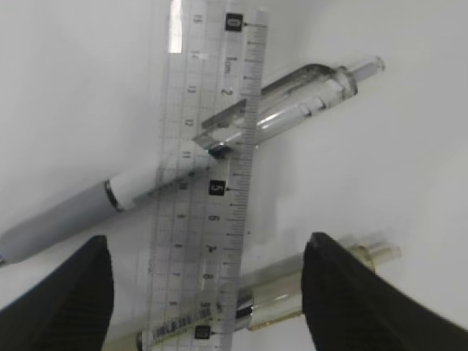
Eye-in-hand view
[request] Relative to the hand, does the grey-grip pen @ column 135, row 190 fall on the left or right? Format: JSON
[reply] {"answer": "left"}
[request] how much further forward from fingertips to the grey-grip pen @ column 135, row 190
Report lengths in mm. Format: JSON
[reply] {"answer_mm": 12}
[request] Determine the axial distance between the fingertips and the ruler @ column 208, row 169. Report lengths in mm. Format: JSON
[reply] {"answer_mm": 15}
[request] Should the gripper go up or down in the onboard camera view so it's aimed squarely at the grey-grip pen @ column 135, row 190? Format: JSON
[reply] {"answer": "up"}
